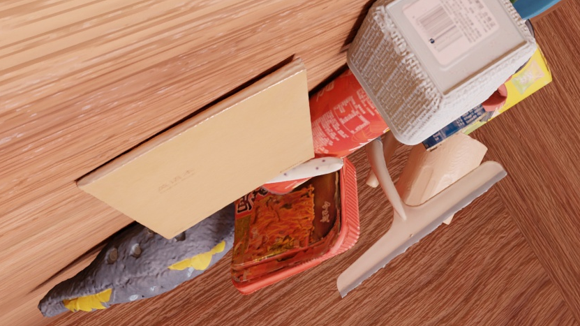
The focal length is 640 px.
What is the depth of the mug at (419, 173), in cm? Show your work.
Edges: (373, 166), (479, 166)
Real size ≈ 12.9 cm
Size in pixels = 479 − 373 = 106 px
Depth = focal length × real size / size in pixels = 640 × 12.9 / 106 = 77.9 cm
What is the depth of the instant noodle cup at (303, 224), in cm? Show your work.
Edges: (232, 249), (358, 203)
Real size ≈ 15.3 cm
Size in pixels = √((358 − 232)² + (249 − 203)²) = 134 px
Depth = focal length × real size / size in pixels = 640 × 15.3 / 134 = 73.1 cm
